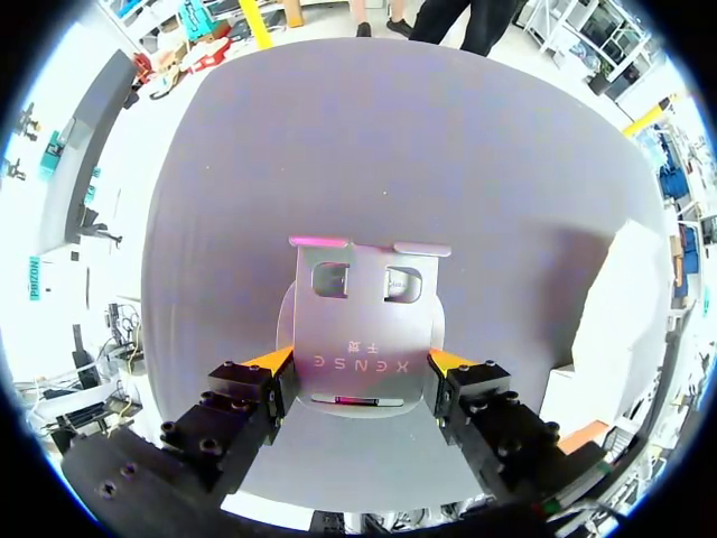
Which is the more faraway one, the metal phone stand at (359, 325) or point (163, 198)? point (163, 198)
depth check: point (286, 436) beyond point (270, 418)? Yep
So how far away from us is point (480, 168) in this picture? Measure in cm. Leave out the unit. 21.9
